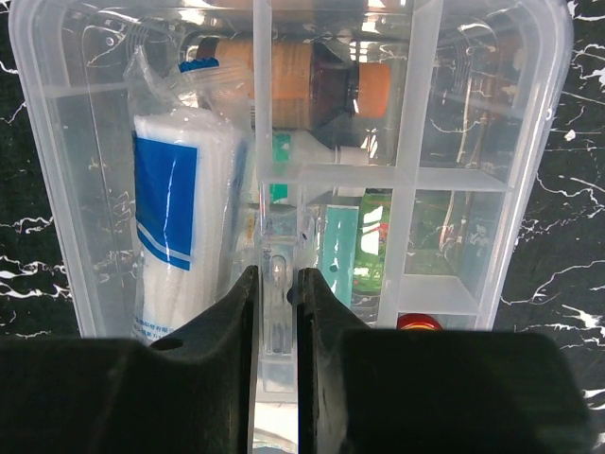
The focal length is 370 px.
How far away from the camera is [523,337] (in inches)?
1.33

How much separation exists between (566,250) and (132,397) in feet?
1.002

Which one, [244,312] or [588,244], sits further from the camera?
[588,244]

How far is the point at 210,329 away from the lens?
81 mm

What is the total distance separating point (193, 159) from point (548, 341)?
0.323ft

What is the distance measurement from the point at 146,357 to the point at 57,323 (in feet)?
1.115

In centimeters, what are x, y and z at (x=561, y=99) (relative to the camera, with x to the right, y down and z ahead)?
(15.6, -7.9, 22.2)

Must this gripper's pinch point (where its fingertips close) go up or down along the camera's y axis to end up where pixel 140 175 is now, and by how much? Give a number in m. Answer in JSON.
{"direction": "up", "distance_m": 0.034}

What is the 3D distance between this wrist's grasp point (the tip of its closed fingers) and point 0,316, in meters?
0.297

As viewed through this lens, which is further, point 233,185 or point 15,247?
point 15,247

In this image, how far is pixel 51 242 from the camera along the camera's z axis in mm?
277

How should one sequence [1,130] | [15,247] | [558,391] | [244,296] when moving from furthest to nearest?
[15,247] > [1,130] > [244,296] > [558,391]

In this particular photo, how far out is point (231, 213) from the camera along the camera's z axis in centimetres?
12.3

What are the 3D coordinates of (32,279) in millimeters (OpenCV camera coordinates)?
(-215, 39, 292)

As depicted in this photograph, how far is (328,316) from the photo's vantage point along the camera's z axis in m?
0.090

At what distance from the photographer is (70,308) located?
30.1 centimetres

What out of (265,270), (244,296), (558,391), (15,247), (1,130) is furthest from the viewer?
(15,247)

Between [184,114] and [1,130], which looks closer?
[184,114]

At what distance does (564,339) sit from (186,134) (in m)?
0.324

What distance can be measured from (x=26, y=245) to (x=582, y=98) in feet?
1.290

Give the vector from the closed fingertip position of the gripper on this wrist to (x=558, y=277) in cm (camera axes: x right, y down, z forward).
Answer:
(19.5, 1.8, 12.1)

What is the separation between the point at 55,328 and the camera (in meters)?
0.310

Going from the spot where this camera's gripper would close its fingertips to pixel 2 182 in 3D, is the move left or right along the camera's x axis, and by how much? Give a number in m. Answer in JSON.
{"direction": "left", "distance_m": 0.205}

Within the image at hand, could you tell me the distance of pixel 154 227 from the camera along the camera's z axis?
119mm

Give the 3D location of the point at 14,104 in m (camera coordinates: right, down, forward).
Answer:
(-0.187, -0.081, 0.238)

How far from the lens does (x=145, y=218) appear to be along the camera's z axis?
0.120 m

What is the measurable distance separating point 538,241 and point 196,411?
0.905 feet
